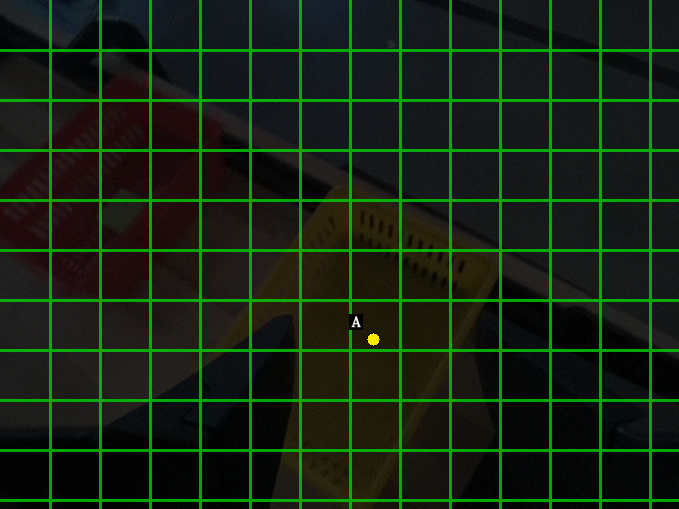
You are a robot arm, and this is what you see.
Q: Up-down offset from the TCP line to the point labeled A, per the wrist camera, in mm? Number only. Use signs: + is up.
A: -103
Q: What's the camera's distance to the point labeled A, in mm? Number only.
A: 305
